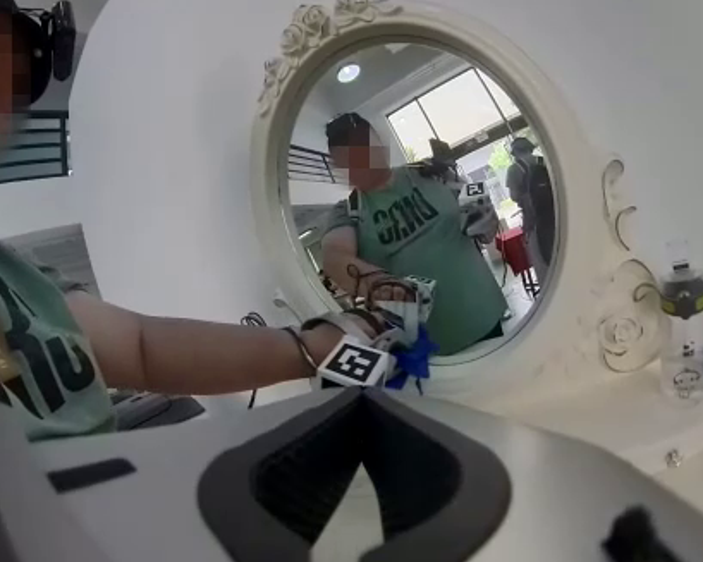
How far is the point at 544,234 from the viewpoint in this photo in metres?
0.315

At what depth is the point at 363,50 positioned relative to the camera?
331 millimetres

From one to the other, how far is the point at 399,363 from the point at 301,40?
54.4 cm

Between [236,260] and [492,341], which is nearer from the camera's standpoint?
[492,341]

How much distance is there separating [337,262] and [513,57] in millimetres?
414

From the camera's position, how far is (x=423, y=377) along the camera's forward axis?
0.404 meters

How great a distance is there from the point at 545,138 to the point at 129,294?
126.0 cm

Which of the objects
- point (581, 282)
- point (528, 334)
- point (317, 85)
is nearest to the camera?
point (581, 282)

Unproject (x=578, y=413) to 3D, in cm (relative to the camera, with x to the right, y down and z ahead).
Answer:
(33.8, 20.7, 29.4)

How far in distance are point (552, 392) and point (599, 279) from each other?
0.646 feet

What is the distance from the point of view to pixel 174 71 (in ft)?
1.473

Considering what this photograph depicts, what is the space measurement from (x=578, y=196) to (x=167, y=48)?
3.001 feet

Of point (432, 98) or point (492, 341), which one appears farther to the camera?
point (492, 341)

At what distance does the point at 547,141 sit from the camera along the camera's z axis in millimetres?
247

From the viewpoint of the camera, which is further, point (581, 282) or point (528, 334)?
point (528, 334)

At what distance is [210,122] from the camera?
446 mm

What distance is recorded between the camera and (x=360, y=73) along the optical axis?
1.154 ft

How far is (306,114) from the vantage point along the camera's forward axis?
408 mm

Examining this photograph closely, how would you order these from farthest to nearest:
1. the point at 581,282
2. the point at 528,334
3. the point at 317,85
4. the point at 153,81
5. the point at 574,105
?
the point at 153,81, the point at 317,85, the point at 528,334, the point at 581,282, the point at 574,105

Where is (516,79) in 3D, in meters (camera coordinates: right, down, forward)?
(0.200, -0.242, 0.229)

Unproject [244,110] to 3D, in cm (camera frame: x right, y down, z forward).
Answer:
(-20.0, -31.0, 40.6)

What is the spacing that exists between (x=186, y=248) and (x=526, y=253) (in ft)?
2.363

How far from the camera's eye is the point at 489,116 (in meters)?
0.300
